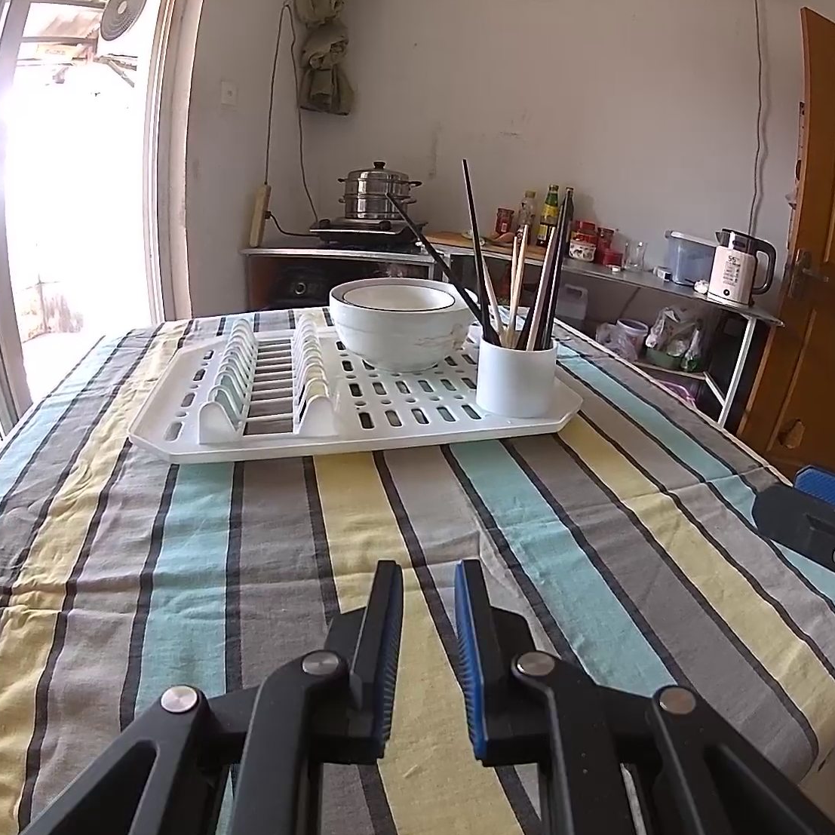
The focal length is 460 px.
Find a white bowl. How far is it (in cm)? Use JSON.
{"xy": [402, 323], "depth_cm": 41.5}
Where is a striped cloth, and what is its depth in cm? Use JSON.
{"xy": [92, 575], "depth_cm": 21.0}
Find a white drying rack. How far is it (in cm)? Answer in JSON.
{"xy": [247, 394], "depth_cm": 40.1}
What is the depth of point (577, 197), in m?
1.52
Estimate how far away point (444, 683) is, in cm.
19.0
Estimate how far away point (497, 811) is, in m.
0.14
